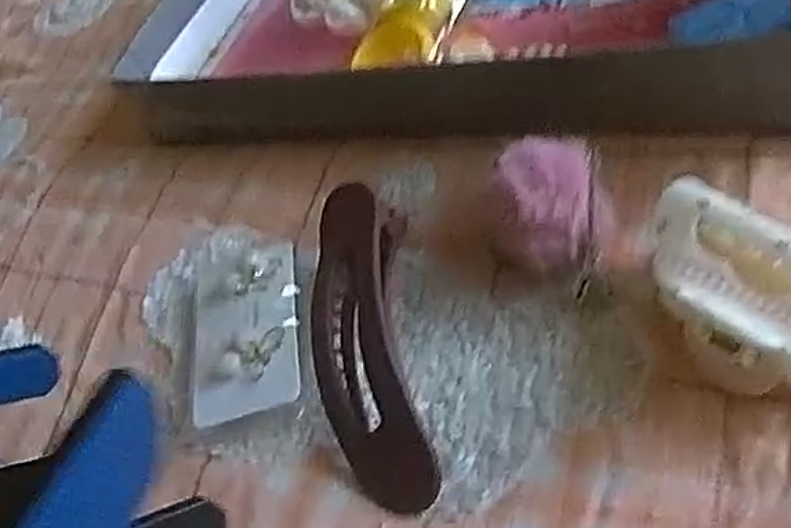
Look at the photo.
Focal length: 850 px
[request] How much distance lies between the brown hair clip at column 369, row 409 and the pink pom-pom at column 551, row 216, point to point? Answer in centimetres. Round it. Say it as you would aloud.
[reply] Eight centimetres.
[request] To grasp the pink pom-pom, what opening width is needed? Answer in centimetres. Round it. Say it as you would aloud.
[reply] Three centimetres.
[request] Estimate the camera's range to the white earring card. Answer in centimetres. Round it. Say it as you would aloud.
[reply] Twenty-six centimetres.
